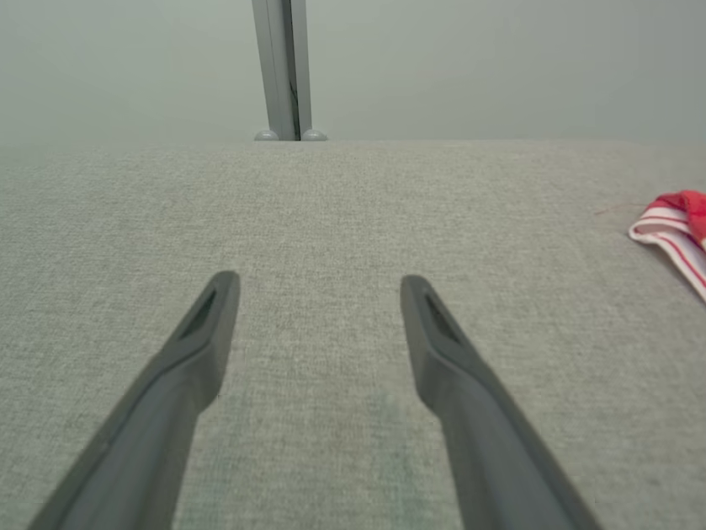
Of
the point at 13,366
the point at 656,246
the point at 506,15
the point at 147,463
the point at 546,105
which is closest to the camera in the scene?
the point at 147,463

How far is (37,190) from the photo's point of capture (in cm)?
24.3

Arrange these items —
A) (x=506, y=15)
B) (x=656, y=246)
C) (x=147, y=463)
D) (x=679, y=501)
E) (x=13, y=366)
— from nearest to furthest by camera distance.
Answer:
(x=147, y=463) → (x=679, y=501) → (x=13, y=366) → (x=656, y=246) → (x=506, y=15)

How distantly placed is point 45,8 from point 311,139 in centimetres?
38.7

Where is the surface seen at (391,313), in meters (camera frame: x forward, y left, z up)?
(0.165, -0.015, -0.019)

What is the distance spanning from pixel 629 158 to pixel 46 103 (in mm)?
728

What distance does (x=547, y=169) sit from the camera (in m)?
0.265

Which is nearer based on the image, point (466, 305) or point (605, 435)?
point (605, 435)

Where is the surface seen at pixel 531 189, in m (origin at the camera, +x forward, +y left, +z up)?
(0.244, -0.103, 0.044)

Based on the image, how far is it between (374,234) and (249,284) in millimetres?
67

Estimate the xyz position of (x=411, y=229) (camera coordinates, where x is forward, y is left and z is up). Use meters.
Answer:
(0.209, -0.029, 0.018)

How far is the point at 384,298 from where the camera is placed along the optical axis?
0.171 meters

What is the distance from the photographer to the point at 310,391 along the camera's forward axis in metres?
0.138

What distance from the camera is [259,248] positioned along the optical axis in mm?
194

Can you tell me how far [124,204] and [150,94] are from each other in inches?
16.82

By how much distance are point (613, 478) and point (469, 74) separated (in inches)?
20.73

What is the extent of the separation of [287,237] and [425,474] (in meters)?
0.124

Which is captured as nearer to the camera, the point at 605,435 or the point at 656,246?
the point at 605,435

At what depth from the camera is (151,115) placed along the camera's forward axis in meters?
0.582

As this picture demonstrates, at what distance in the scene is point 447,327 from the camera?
0.091m

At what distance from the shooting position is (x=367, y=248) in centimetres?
19.6

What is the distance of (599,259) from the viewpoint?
19.3cm
